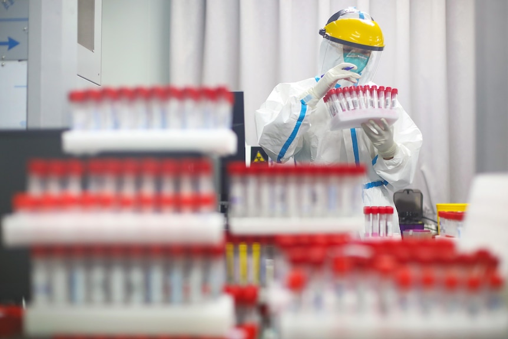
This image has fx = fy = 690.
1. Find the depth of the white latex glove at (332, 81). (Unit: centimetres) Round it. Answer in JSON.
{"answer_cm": 249}
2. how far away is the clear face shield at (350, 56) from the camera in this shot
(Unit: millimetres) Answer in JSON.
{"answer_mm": 2582}
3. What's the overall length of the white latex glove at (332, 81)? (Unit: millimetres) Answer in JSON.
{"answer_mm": 229}
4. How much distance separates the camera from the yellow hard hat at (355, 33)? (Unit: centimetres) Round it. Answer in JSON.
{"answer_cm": 251}
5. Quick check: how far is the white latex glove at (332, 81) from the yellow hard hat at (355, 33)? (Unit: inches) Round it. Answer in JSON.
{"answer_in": 8}
